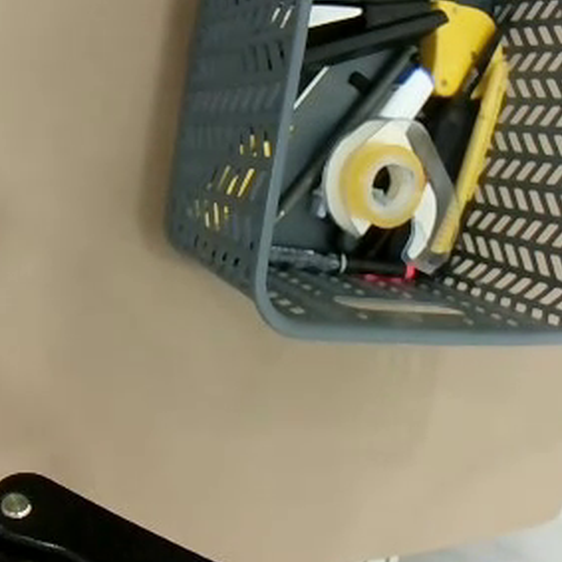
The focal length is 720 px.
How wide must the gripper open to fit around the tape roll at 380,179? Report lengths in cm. ~4.6 cm
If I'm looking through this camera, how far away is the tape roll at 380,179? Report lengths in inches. ~15.1 in
